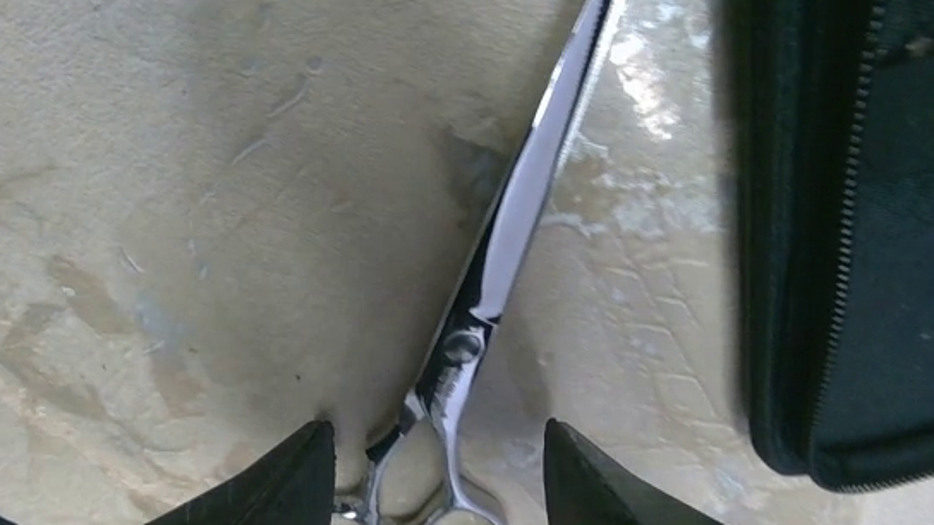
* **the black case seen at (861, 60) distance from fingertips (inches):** 4
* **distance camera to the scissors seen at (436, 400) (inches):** 6
